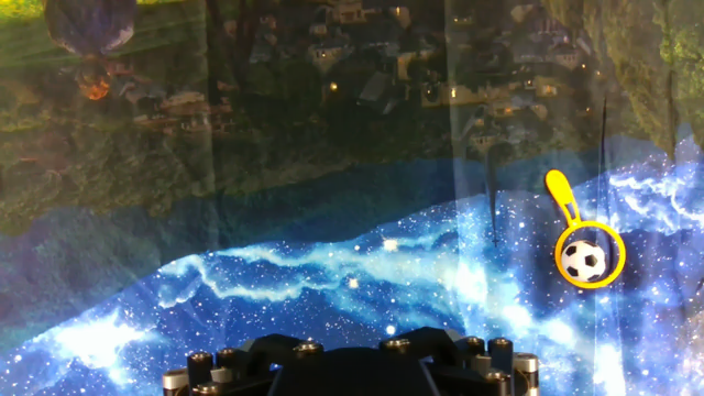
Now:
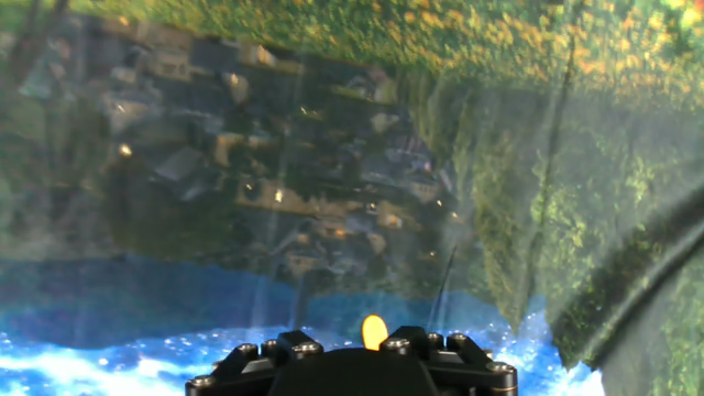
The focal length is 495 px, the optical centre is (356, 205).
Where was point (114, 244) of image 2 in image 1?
[343, 159]
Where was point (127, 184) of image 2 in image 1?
[341, 111]
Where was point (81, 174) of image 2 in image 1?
[308, 112]
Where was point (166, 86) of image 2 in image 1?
[351, 29]
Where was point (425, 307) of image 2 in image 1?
[593, 154]
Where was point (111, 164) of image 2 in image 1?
[326, 100]
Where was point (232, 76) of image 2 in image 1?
[396, 8]
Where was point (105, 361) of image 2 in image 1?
[358, 247]
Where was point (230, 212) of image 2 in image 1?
[420, 115]
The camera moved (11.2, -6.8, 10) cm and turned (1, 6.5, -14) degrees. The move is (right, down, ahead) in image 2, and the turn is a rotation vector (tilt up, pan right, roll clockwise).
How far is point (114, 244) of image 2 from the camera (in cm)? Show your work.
Same point in image 1: (343, 159)
Lens distortion: small
Corrected for the turn = (343, 159) rotated by (-1, -6.5, 14) degrees = (298, 159)
Parallax in x = 298 - 114 = 184 px
Pixels from centre = 298 - 356 = -58 px
Depth = (focal length · move right - pixels from centre · move ahead) / parallax = (495 · 11.2 - (-58) · 10) / 184 = (5544 - (-580)) / 184 = 6124 / 184 = 33.3 cm
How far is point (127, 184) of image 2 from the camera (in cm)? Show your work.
Same point in image 1: (341, 111)
Lens distortion: small
Corrected for the turn = (341, 111) rotated by (-1, -6.5, 14) degrees = (307, 112)
Parallax in x = 307 - 127 = 180 px
Pixels from centre = 307 - 356 = -49 px
Depth = (focal length · move right - pixels from centre · move ahead) / parallax = (495 · 11.2 - (-49) · 10) / 180 = (5544 - (-490)) / 180 = 6034 / 180 = 33.5 cm
